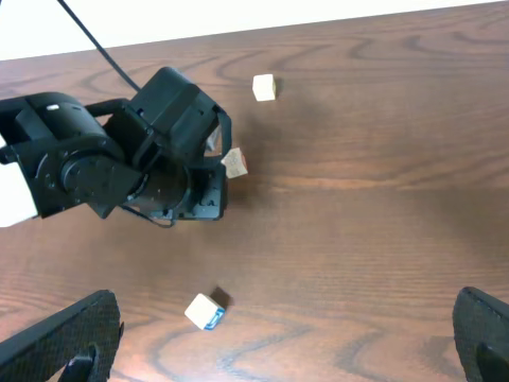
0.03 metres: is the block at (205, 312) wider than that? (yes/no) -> Yes.
